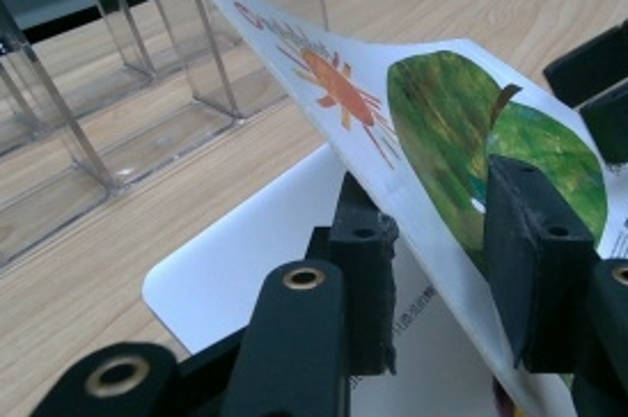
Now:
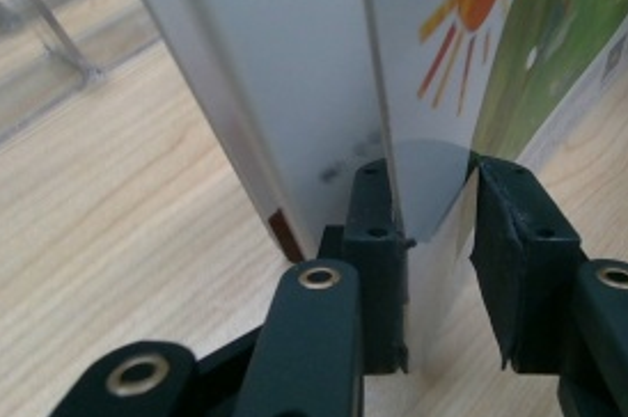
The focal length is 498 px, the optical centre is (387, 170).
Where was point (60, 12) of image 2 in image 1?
[85, 123]
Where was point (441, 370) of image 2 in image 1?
out of view
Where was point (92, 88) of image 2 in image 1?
[113, 201]
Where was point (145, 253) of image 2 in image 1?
hidden
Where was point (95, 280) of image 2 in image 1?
hidden
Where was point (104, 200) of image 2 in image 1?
[120, 314]
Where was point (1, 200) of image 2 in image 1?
[24, 310]
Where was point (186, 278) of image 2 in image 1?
hidden
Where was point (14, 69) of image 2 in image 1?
[41, 177]
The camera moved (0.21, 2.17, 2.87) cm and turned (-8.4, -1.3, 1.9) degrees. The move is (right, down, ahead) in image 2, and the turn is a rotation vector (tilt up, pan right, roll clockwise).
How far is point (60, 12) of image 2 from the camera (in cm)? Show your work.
In image 1: (85, 123)
Lens distortion: small
With the camera's turn undone = (85, 123) rotated by (8.4, 1.3, -1.9) degrees = (91, 59)
Disparity in y = 59 - 12 = 47 px
Pixels from centre = 59 - 170 = -111 px
Depth = (focal length * move down - pixels from centre * move ahead) / disparity = (498 * 2.17 - (-111) * 2.87) / 47 = (1080.66 - (-318.57)) / 47 = 1399.23 / 47 = 29.8 cm
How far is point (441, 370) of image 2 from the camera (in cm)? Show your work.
In image 1: out of view, so can't triangulate
Depth ~ 13.0 cm
